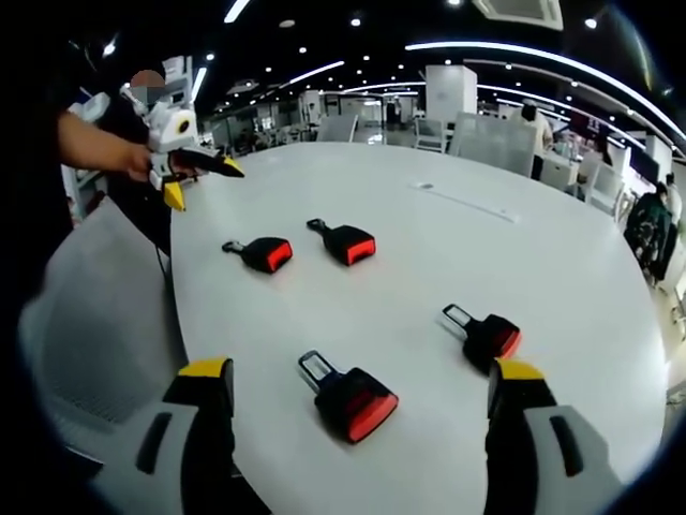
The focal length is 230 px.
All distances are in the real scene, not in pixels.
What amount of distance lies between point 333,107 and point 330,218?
6763 mm

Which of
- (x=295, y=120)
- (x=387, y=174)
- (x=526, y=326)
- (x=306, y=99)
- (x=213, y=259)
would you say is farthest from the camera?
(x=295, y=120)

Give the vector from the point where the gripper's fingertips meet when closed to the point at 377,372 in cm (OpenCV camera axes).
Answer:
(1.9, 3.2, 5.2)

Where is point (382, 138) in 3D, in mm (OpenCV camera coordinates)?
(823, -3261, 5264)

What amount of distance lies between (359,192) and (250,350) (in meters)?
0.439

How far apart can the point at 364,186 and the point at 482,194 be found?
0.323 meters

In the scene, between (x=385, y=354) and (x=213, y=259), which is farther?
(x=213, y=259)

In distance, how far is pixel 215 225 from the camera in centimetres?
45.5

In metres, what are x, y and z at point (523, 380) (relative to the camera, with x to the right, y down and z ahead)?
(0.075, 0.051, 0.066)

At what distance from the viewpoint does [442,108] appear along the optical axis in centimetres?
394.8

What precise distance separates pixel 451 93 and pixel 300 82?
14.315 ft

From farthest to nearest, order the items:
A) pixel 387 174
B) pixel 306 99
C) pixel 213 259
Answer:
pixel 306 99 → pixel 387 174 → pixel 213 259

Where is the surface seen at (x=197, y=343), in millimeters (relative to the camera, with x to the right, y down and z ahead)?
(-173, 91, 201)

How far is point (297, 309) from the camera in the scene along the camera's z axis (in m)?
0.243

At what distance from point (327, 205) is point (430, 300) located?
0.322m

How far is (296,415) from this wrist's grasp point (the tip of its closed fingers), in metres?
0.080

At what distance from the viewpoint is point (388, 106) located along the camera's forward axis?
17.481 feet

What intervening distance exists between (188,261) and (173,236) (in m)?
0.192

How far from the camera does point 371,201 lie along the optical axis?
1.588 feet

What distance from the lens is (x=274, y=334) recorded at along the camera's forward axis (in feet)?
0.708

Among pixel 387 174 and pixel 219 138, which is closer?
pixel 387 174

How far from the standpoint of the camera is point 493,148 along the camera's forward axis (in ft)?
2.662

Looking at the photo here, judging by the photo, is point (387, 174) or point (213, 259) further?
point (387, 174)

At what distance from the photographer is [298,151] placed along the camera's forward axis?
1.251 metres

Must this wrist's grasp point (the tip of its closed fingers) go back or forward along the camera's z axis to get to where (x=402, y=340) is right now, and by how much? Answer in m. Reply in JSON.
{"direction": "forward", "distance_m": 0.077}

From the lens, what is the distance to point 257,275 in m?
0.296

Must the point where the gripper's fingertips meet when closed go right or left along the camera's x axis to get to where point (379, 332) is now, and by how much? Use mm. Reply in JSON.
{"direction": "right", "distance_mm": 25}
